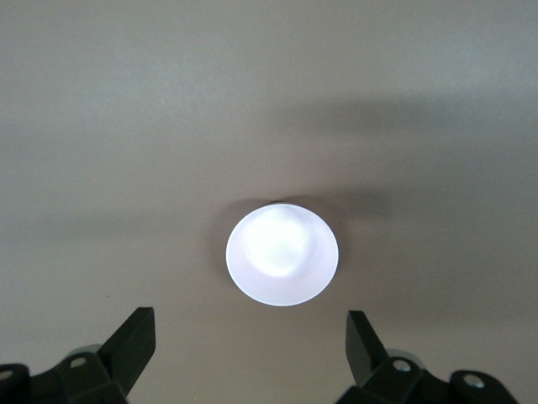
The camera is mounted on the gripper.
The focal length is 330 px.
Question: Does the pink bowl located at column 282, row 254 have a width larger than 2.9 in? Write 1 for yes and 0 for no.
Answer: 1

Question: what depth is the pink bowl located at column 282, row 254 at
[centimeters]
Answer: 38.4 cm.

